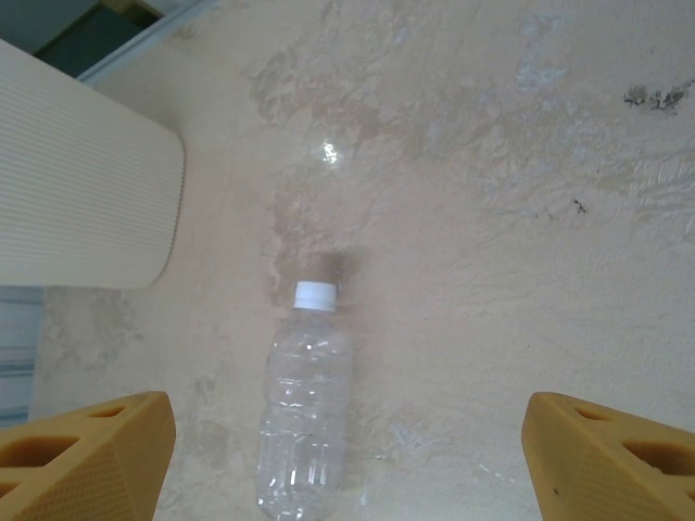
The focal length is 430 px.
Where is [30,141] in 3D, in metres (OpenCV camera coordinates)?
(-0.267, -0.099, 0.360)

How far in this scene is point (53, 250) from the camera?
0.39 m

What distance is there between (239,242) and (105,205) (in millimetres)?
135

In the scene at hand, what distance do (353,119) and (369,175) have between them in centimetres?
5.7

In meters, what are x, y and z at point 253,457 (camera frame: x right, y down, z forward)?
(-0.081, 0.177, 0.376)

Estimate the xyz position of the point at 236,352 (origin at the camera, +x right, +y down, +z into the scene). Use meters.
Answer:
(-0.104, 0.090, 0.410)

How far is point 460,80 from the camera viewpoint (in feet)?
1.05

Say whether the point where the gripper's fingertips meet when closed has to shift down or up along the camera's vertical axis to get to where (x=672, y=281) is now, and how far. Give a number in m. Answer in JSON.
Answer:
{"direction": "up", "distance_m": 0.021}

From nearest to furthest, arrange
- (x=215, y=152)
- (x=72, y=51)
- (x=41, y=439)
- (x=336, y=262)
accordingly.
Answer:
(x=41, y=439), (x=336, y=262), (x=215, y=152), (x=72, y=51)

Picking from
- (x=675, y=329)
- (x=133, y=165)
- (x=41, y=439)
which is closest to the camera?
(x=41, y=439)

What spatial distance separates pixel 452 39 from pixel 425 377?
0.26 meters

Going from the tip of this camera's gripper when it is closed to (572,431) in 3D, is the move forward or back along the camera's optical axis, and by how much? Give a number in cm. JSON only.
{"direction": "back", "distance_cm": 1.9}

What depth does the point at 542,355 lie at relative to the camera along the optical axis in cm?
26.2

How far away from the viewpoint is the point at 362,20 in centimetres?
38.6

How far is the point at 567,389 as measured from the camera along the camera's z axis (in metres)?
0.25

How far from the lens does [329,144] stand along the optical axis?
38.4 centimetres

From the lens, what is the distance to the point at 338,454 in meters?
0.32

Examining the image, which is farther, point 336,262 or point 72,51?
point 72,51

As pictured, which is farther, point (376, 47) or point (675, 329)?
point (376, 47)

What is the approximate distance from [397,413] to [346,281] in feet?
0.36

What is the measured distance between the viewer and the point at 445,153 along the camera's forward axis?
0.32 meters

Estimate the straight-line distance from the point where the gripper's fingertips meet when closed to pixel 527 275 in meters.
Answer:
0.22

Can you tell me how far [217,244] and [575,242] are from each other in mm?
333

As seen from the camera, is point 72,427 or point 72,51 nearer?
point 72,427

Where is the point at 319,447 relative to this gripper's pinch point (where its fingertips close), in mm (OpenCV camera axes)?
(-19, 102, 210)

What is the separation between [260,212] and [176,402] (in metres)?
0.22

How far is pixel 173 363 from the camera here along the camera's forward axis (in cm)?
46.0
